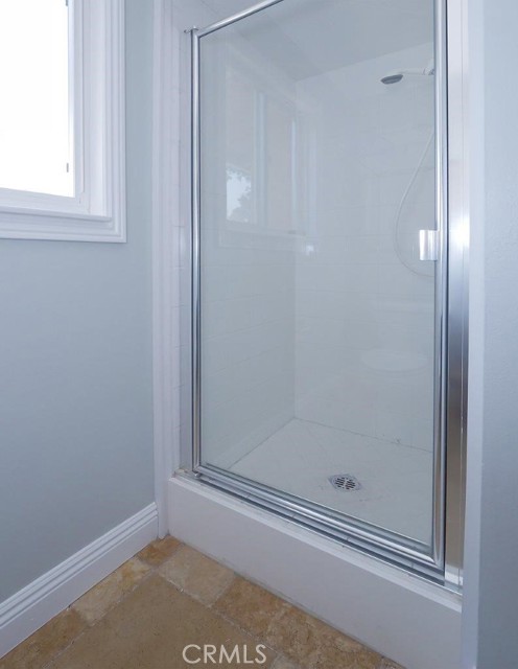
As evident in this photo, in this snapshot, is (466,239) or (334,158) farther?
(334,158)

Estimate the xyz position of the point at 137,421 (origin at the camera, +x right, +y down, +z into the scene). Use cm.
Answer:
(-45, 32, 146)

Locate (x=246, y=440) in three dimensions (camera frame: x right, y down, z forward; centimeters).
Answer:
(-6, 49, 183)

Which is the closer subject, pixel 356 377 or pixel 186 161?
pixel 186 161

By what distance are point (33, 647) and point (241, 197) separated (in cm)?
175

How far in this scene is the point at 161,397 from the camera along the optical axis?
1518mm

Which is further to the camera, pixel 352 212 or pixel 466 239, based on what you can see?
pixel 352 212

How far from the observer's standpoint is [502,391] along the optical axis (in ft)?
2.65

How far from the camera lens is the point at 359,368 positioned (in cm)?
206

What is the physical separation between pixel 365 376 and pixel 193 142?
135 cm

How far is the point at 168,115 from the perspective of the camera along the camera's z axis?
1.45 meters

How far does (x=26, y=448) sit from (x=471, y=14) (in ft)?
4.99

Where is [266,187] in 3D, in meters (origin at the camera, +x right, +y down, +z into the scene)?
(0.04, -0.71, 1.91)

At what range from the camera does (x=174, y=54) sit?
1.45m

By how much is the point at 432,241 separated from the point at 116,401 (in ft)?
3.68

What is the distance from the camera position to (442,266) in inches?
41.4

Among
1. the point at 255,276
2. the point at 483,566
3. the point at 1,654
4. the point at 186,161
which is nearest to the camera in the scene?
the point at 483,566

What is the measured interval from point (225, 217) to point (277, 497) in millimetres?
1156

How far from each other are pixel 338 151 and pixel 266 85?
460 mm

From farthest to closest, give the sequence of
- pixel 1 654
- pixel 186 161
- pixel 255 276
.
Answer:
pixel 255 276
pixel 186 161
pixel 1 654

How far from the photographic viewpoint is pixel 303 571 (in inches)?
48.4

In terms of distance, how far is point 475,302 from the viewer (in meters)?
0.84

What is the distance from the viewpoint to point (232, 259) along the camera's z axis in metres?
1.78
